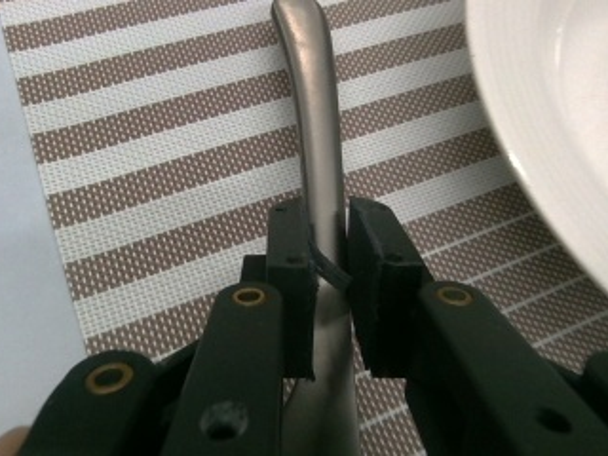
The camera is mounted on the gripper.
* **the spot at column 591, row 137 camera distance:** 15.0 centimetres
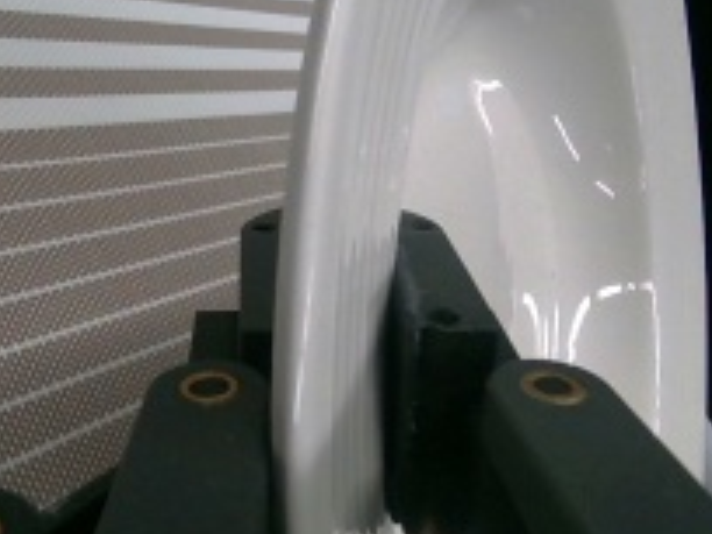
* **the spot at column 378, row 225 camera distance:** 8.7 centimetres
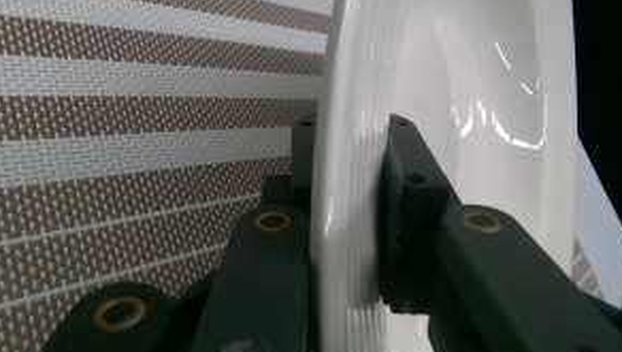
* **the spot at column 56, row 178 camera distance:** 11.1 centimetres
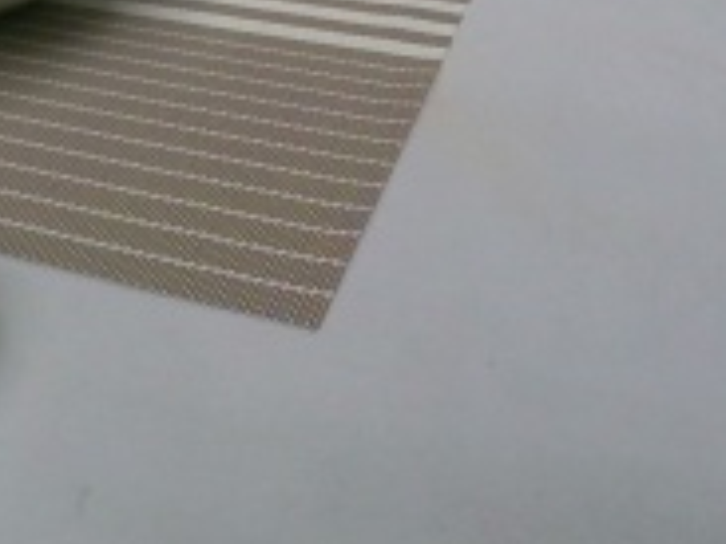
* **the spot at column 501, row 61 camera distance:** 32.6 centimetres
